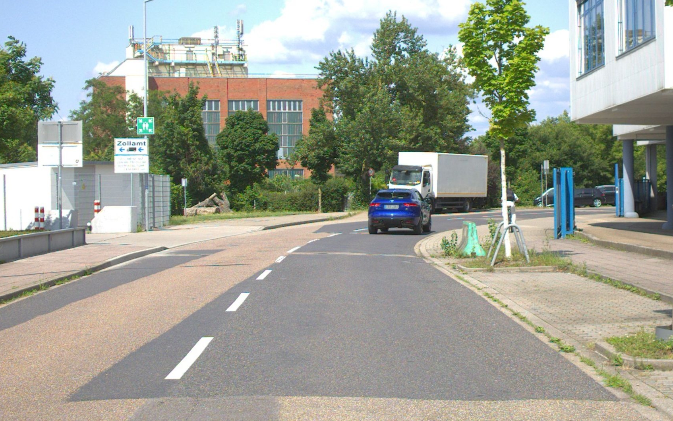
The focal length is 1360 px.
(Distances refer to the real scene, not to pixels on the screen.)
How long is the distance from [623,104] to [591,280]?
25246 millimetres

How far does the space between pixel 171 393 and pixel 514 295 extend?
1089 cm

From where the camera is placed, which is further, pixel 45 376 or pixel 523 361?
pixel 523 361

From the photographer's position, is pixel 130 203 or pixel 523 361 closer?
pixel 523 361

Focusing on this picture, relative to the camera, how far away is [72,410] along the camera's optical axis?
9036 millimetres

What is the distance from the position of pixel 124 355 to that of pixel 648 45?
112 feet

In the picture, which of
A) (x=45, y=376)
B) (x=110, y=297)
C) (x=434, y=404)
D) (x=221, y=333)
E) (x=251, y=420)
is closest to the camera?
(x=251, y=420)

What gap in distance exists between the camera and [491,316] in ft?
53.2

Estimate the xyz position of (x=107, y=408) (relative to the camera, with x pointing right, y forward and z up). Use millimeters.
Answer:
(-1539, 9183, -1324)

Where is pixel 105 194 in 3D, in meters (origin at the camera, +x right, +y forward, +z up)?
(-9.01, 53.06, 0.62)

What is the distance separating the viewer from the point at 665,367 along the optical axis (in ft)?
36.8

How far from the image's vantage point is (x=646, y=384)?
10591 mm

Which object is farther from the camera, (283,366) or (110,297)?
(110,297)

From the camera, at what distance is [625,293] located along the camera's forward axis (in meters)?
19.5

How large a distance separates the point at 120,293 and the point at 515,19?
33.3ft

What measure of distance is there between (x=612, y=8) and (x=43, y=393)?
4278 cm

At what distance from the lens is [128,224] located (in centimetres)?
4847

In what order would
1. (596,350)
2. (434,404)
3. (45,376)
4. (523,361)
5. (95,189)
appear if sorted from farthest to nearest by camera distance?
(95,189), (596,350), (523,361), (45,376), (434,404)

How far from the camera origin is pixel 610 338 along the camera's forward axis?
13690mm

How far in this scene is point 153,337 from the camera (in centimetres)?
1382

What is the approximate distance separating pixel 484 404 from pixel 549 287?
38.6 ft

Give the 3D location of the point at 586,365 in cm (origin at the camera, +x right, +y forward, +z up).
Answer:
(219, 1193, -135)

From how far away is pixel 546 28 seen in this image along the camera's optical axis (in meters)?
25.9
